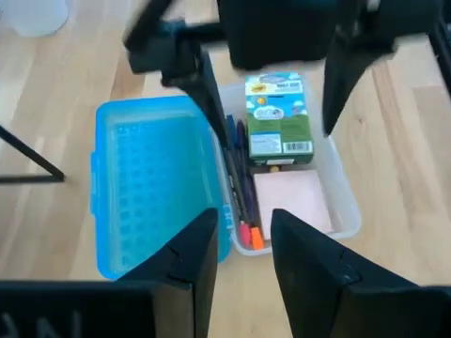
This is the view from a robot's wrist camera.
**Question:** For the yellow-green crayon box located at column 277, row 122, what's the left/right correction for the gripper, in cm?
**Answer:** With respect to the gripper tips, the lateral displacement of the yellow-green crayon box located at column 277, row 122 is 6 cm right.

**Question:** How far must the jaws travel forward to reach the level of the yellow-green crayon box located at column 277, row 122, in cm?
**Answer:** The approach-axis offset between the TCP and the yellow-green crayon box located at column 277, row 122 is 26 cm.

